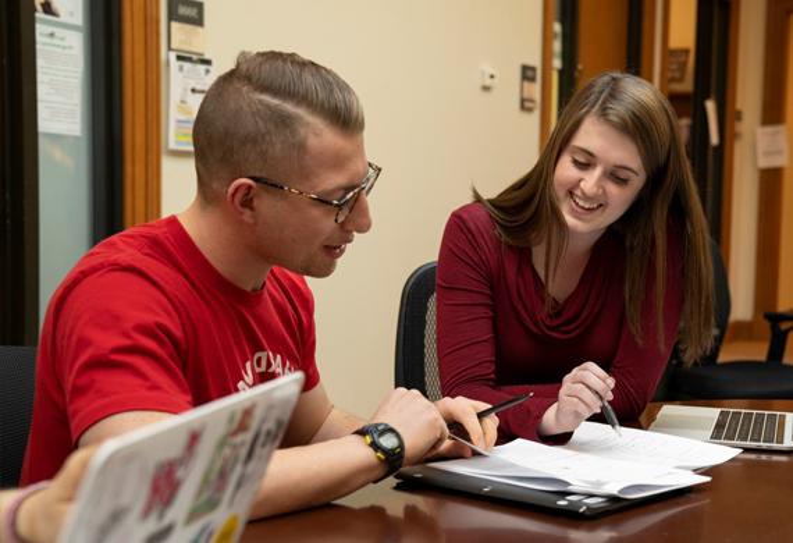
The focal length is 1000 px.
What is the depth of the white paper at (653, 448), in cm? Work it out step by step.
Opposite edges: (572, 435), (730, 459)
True size ≈ 23.3 cm
Size in pixels = √((730 - 572)² + (459 - 435)²) = 160 px
Depth = focal length · true size / size in pixels = 1000 · 23.3 / 160 = 145.6 cm
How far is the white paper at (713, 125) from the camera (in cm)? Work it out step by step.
Opposite edges: (709, 98), (716, 147)
True size ≈ 31.1 cm
Size in pixels = √((716 - 709)² + (147 - 98)²) = 49 px
Depth = focal length · true size / size in pixels = 1000 · 31.1 / 49 = 634.7 cm
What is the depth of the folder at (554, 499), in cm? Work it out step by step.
Opposite edges: (396, 477), (641, 503)
True size ≈ 28.7 cm
Size in pixels = √((641 - 396)² + (503 - 477)²) = 246 px
Depth = focal length · true size / size in pixels = 1000 · 28.7 / 246 = 116.7 cm
